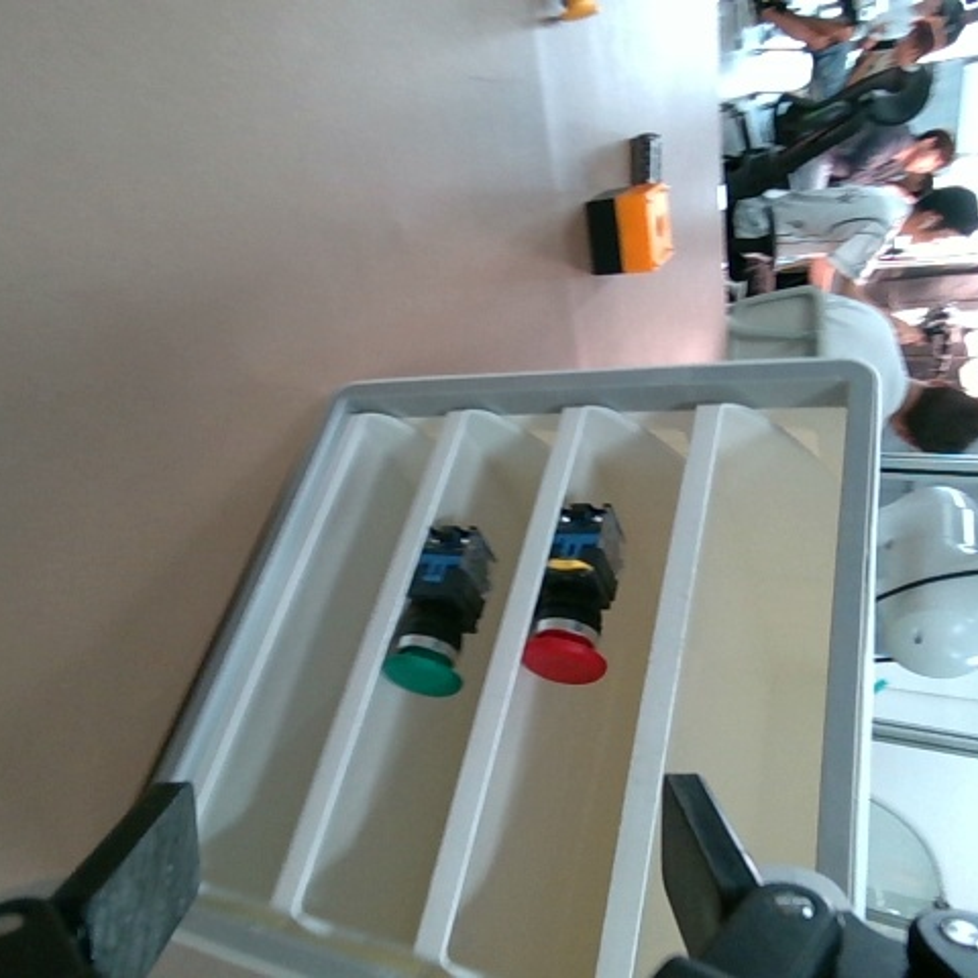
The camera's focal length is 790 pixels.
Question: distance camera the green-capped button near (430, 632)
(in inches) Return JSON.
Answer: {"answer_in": 14.2}

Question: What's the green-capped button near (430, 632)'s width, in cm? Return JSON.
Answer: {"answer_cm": 3.7}

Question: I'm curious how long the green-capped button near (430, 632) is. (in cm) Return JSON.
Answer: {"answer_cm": 8.4}

